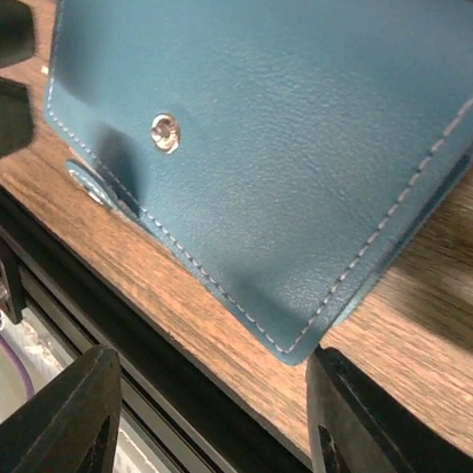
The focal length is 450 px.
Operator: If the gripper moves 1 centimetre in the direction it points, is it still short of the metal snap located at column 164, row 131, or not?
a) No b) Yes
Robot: b
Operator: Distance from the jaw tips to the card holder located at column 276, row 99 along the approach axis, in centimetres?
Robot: 0.6 centimetres
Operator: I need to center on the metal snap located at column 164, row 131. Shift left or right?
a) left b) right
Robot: a
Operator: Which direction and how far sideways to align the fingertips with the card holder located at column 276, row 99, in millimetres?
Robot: Right 10 millimetres
